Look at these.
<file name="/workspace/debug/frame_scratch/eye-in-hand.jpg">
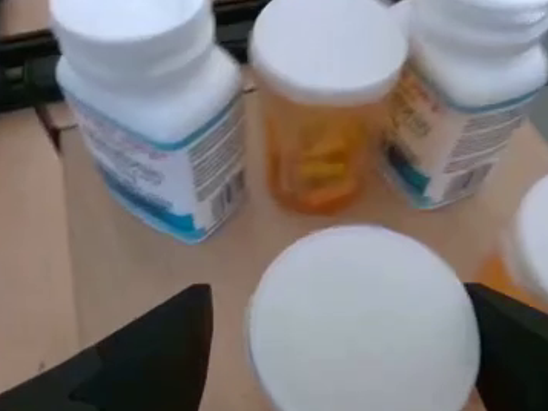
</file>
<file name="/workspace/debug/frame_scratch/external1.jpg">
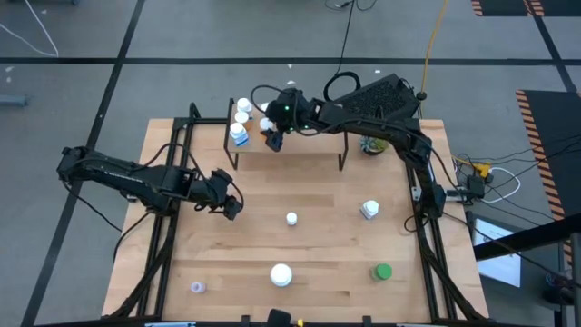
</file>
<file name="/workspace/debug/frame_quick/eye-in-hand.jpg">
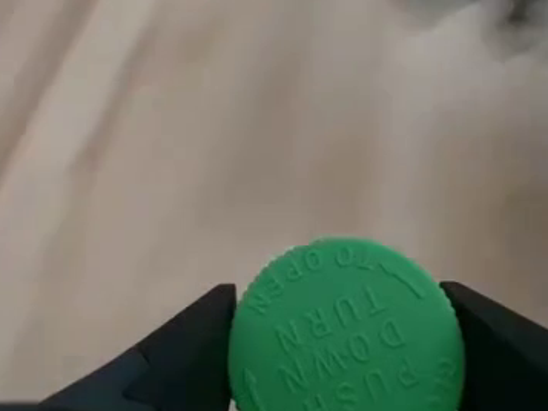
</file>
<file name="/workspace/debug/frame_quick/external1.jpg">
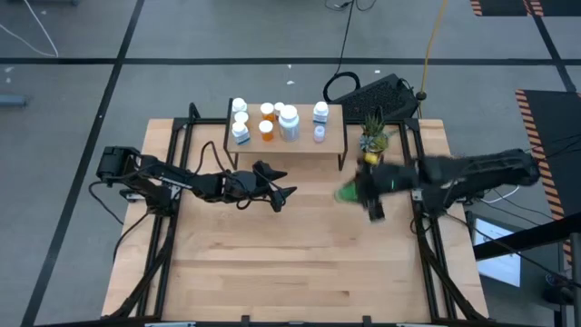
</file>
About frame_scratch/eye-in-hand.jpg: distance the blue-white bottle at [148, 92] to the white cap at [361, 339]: 8.2 centimetres
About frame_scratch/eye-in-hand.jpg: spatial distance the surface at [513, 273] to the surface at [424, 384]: 3.7 centimetres
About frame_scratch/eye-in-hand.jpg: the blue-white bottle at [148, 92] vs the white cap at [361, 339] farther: the blue-white bottle
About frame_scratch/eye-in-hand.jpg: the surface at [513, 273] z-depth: 10.5 centimetres
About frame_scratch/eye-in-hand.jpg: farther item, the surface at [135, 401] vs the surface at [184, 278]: the surface at [184, 278]
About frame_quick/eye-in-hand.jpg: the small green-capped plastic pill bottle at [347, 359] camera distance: 8.3 centimetres
